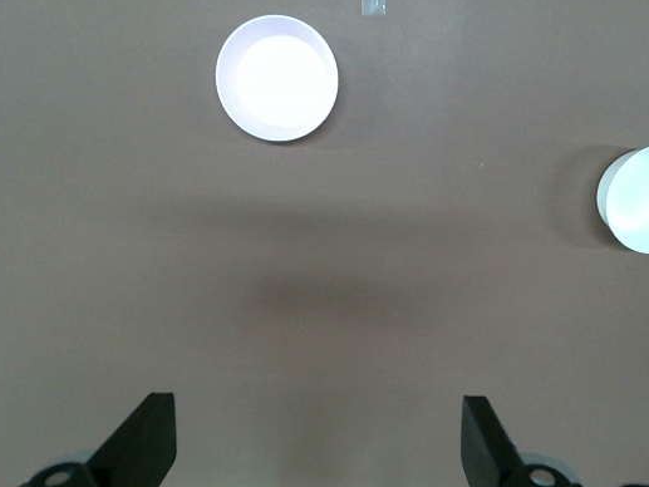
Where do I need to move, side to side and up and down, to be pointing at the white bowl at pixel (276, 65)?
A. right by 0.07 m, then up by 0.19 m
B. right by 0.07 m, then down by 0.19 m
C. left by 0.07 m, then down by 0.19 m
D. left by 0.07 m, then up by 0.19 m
D.

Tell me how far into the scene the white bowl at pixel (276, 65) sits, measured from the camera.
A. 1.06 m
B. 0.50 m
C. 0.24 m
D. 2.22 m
B.

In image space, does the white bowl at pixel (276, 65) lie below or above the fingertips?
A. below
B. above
B.

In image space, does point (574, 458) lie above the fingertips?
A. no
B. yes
A.

